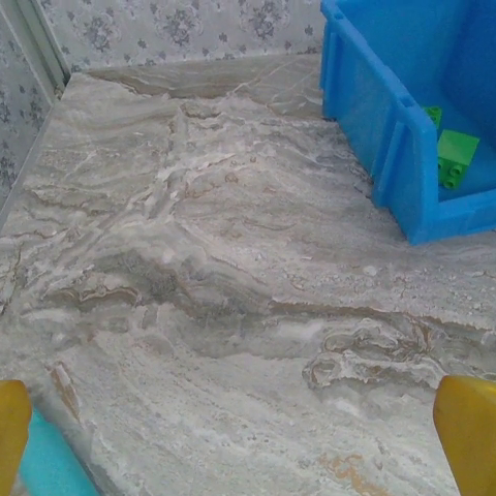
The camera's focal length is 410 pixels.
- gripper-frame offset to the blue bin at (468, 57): 24 cm right, 7 cm up, 37 cm forward
